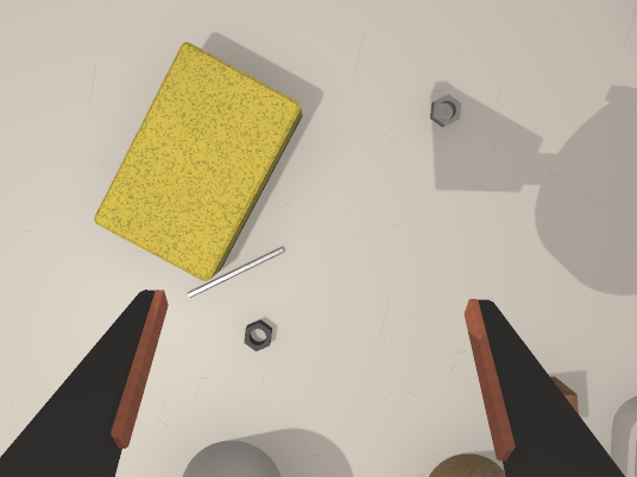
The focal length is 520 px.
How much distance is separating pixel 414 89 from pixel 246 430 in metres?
0.24

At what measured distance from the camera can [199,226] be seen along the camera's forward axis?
0.29 meters

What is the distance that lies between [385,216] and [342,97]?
7.7 centimetres

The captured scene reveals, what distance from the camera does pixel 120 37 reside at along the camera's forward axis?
314 mm

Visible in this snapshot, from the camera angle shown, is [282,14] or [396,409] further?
[396,409]

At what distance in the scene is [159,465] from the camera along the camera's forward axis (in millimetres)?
340

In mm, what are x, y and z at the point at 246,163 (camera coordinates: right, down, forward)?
(-40, -42, 289)

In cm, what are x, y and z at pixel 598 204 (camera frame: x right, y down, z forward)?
(17.3, -2.1, 32.4)

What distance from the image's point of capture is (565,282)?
1.078ft

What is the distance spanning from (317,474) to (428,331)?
118mm

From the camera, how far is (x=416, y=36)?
314 millimetres

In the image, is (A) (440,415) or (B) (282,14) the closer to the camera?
(B) (282,14)

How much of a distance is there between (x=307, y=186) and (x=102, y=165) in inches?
5.02

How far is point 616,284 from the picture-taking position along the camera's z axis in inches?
12.94

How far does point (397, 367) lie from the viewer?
33.4 centimetres

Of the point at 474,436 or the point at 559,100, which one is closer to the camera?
the point at 559,100

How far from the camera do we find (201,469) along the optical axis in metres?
0.31

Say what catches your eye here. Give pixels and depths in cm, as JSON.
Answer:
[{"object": "nut", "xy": [254, 343], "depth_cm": 32.6}, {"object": "sponge", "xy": [199, 163], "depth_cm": 28.9}]
